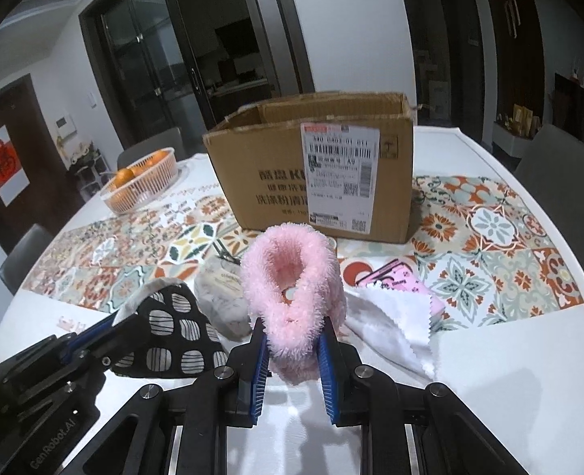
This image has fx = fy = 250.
**How far does the zigzag-edged white cloth at (394, 324) lie from the point of view of this shot?**
6.9 in

**What's the distance between the zigzag-edged white cloth at (394, 324) and the grey floral pouch at (224, 300)?**
5.6 in

**How much deeper does the open cardboard box at (321, 182) sit in the image than the pink packet at (394, 281)?**
2.0 in

**The grey floral pouch at (224, 300) vs point (165, 296), which is nearer the lens?**
Point (165, 296)

**How far does point (281, 120) lie from the point of view of this shot?**
14.6 in

**How far off is the open cardboard box at (321, 182) from the pink packet at (394, 281)?**
4.9 in

**Please compute the straight-line distance between point (165, 296) and point (313, 82).**
56.7 in

